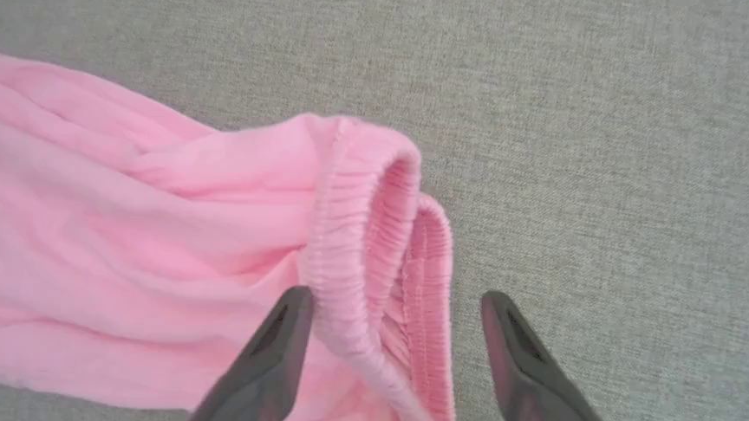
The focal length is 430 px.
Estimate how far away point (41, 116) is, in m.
0.186
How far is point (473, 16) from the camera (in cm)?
16.4
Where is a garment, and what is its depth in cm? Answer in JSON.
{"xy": [73, 237], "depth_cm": 18.0}
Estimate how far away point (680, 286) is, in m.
0.141
